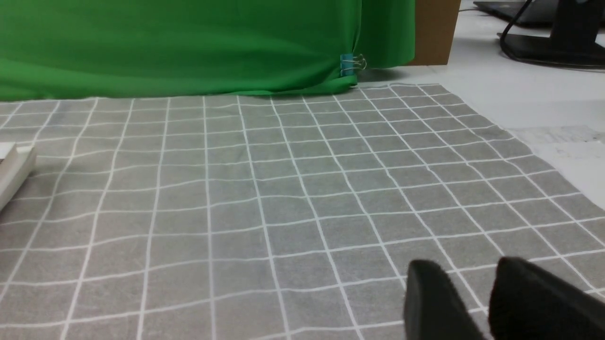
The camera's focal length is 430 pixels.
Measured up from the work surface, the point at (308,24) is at 9.0 centimetres.
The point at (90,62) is 4.5 centimetres above the work surface.
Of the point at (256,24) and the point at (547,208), the point at (256,24) is higher.
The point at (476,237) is 0.0 centimetres above the work surface.
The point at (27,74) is 3.5 centimetres above the work surface.
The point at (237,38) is 7.2 centimetres above the work surface.
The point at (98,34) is 8.1 centimetres above the work surface.
